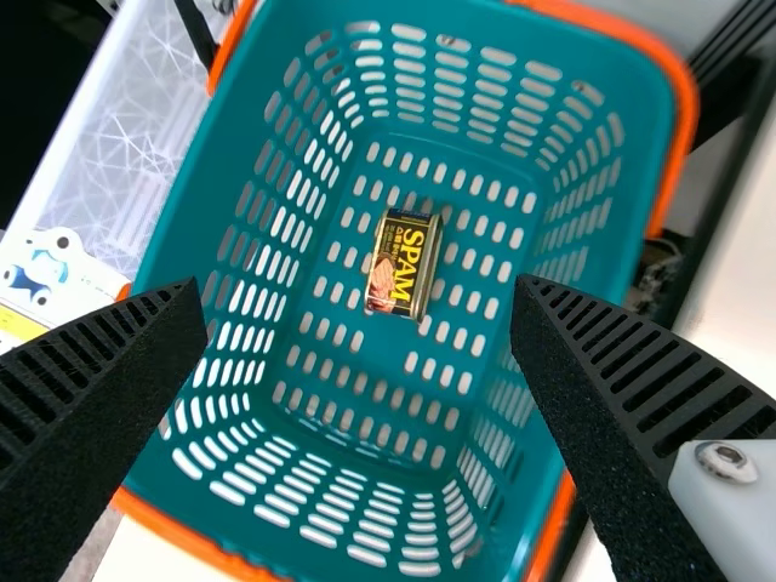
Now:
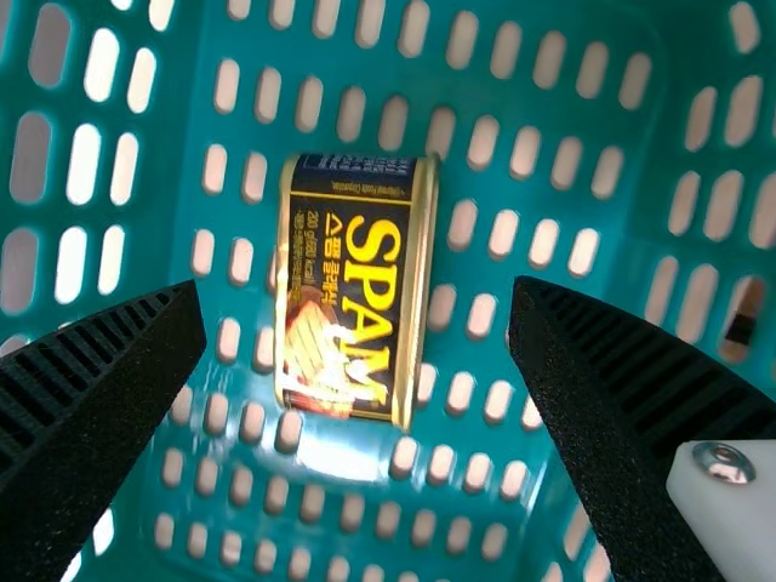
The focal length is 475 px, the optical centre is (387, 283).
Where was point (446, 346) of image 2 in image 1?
[438, 307]
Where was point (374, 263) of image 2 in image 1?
[412, 246]
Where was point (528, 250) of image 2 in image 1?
[479, 268]
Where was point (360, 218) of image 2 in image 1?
[410, 229]
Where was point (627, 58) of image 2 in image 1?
[526, 193]
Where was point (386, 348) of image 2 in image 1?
[412, 278]
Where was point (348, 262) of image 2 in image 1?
[403, 244]
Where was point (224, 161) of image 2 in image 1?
[352, 215]
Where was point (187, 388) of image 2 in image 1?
[311, 314]
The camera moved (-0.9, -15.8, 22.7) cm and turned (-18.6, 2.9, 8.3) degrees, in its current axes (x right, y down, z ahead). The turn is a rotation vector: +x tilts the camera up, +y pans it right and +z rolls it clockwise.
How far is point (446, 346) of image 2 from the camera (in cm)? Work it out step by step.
In image 1: (438, 307)
Lens distortion: small
Corrected for the turn = (438, 307) rotated by (18.6, -2.9, -8.3) degrees = (407, 144)
Shift in y = 144 − 346 = -202 px
Pixels from centre = 144 − 283 = -139 px
Depth = (focal length × move down − pixels from centre × move ahead) ÷ shift = (475 × (-15.8) − (-139) × 22.7) ÷ (-202) = (-7505 − (-3155.3)) ÷ (-202) = -4349.7 ÷ (-202) = 21.5 cm
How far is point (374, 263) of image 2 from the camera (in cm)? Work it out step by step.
In image 1: (412, 246)
Lens distortion: small
Corrected for the turn = (412, 246) rotated by (18.6, -2.9, -8.3) degrees = (371, 80)
Shift in y = 80 − 263 = -183 px
Pixels from centre = 80 − 283 = -203 px
Depth = (focal length × move down − pixels from centre × move ahead) ÷ shift = (475 × (-15.8) − (-203) × 22.7) ÷ (-183) = (-7505 − (-4608.1)) ÷ (-183) = -2896.9 ÷ (-183) = 15.8 cm
